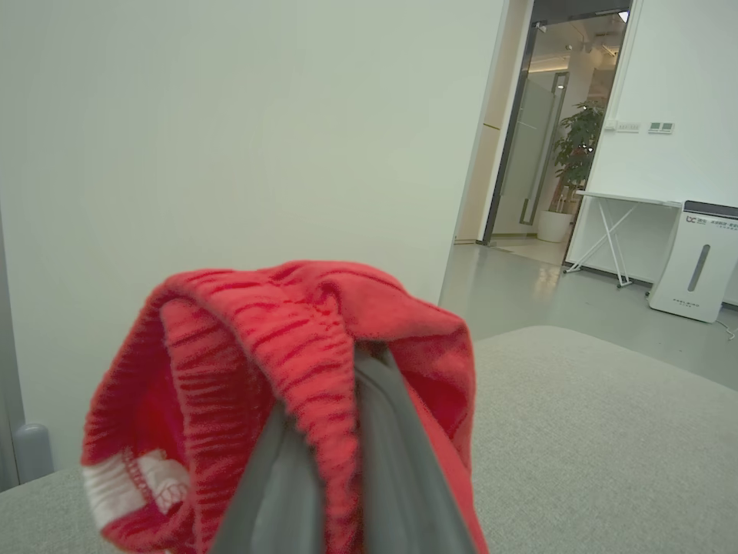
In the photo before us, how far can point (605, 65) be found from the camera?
3.786 m

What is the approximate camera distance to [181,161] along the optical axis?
0.515 metres

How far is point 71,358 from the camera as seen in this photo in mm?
482

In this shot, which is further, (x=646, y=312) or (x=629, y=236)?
(x=629, y=236)

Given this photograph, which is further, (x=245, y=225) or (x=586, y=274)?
(x=586, y=274)

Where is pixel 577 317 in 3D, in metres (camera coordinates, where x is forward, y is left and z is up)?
(2.164, -1.128, -0.221)

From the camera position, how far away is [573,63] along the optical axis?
3731mm

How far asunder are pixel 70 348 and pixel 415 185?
0.728 metres

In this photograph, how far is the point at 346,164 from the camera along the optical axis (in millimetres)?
726

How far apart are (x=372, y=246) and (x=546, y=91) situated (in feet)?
12.598

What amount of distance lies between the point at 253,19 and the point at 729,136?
3260mm

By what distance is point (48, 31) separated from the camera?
1.236 feet

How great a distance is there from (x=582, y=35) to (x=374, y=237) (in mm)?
4060

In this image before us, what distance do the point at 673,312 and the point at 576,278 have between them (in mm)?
637

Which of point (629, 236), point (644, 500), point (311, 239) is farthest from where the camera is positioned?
point (629, 236)

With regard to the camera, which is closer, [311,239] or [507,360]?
[507,360]

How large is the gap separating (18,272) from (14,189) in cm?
10.2

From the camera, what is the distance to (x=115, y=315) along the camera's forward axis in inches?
20.05

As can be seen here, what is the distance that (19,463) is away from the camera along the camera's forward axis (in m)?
0.456

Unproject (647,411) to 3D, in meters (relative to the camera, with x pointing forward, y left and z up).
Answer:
(0.530, -0.369, -0.179)

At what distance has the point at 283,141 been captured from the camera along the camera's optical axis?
24.38 inches

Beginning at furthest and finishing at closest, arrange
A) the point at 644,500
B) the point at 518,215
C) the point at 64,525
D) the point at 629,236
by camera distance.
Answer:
the point at 518,215 → the point at 629,236 → the point at 644,500 → the point at 64,525

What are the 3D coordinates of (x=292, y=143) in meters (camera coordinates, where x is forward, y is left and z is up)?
(0.632, 0.131, 0.227)
